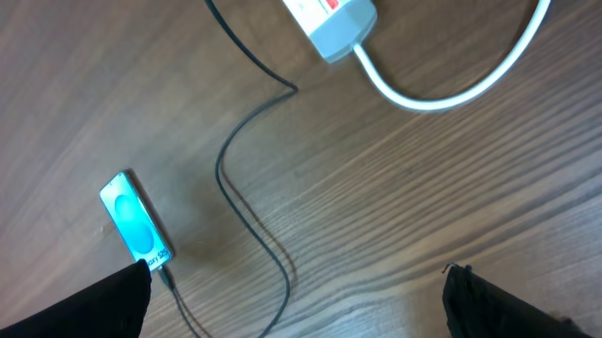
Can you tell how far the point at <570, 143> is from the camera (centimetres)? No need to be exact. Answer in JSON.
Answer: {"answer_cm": 26}
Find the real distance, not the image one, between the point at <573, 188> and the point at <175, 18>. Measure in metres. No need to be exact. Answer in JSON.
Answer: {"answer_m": 0.46}
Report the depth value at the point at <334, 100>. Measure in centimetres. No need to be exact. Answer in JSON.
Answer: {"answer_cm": 32}
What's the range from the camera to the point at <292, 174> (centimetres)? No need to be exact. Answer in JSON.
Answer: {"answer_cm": 35}
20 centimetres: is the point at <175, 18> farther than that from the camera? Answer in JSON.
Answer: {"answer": true}
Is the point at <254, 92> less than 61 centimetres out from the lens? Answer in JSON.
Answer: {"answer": true}
